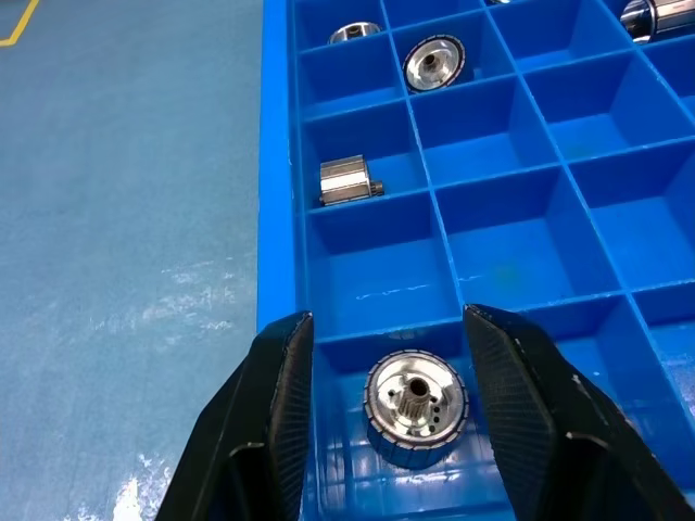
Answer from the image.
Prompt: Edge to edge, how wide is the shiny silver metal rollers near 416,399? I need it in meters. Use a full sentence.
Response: The real width of the shiny silver metal rollers near 416,399 is roughly 0.033 m.

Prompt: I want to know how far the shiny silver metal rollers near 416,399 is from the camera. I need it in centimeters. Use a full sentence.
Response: The shiny silver metal rollers near 416,399 appears at a camera distance of 13.7 cm.

